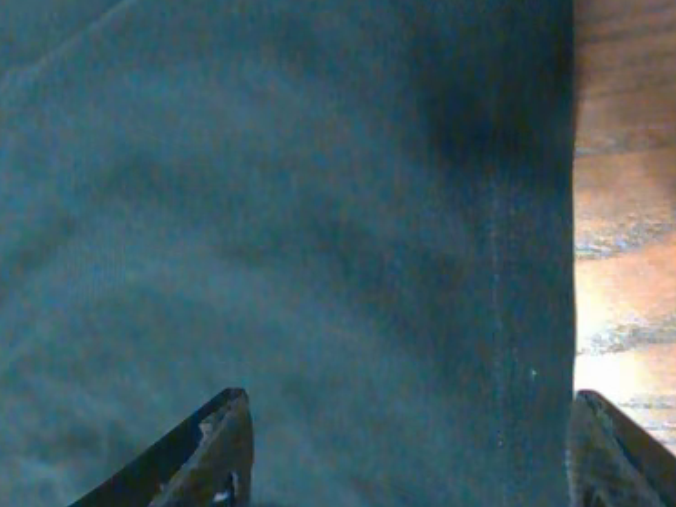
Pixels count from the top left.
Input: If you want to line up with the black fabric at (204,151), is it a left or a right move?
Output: left
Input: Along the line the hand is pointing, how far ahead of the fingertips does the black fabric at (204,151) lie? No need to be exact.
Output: 10 centimeters
